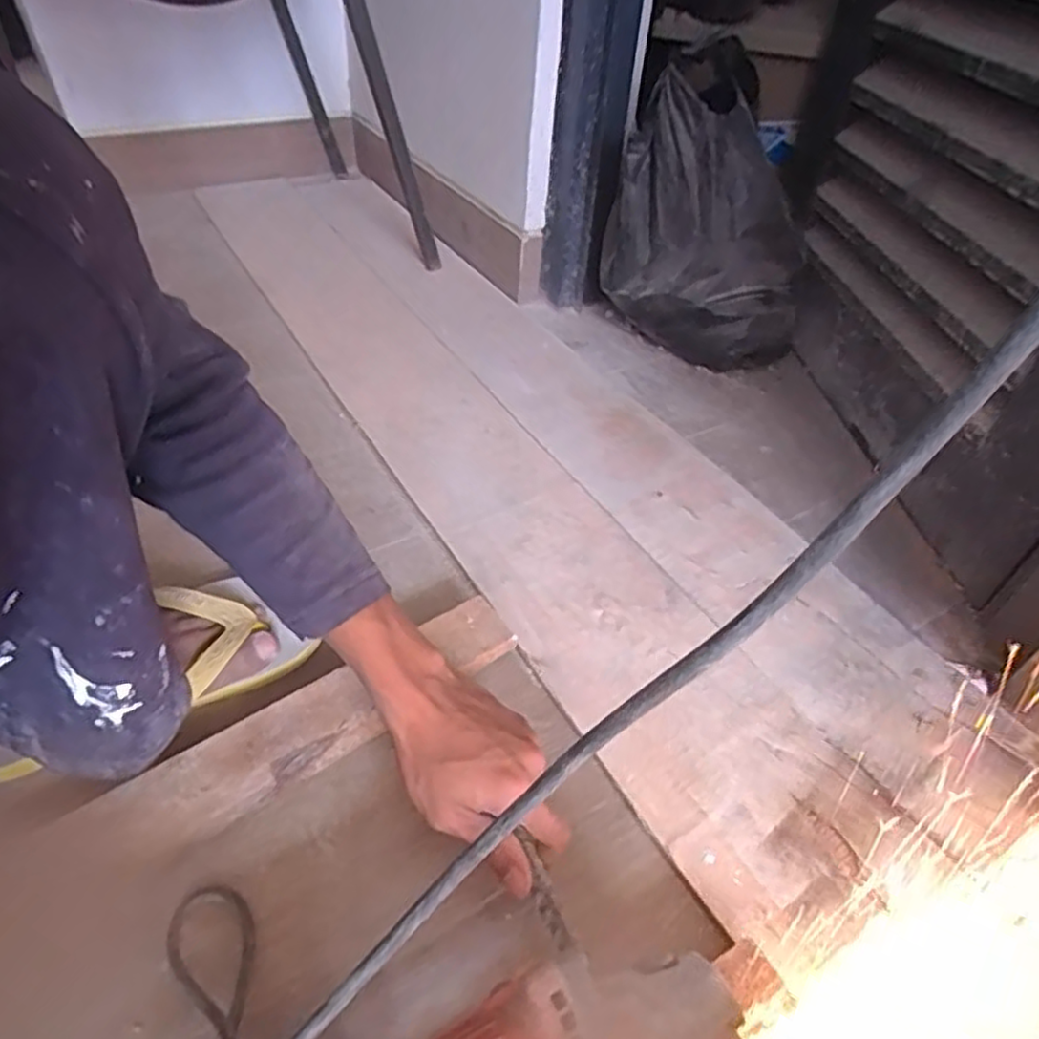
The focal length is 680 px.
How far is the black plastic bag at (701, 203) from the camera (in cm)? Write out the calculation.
Edges: (734, 36), (686, 362)
Physical size ≈ 38.6 cm
Size in pixels = √((734 − 686)² + (362 − 36)²) = 330 px
Distance from the camera = focal length × physical size ÷ size in pixels = 680 × 38.6 ÷ 330 = 79.5 cm
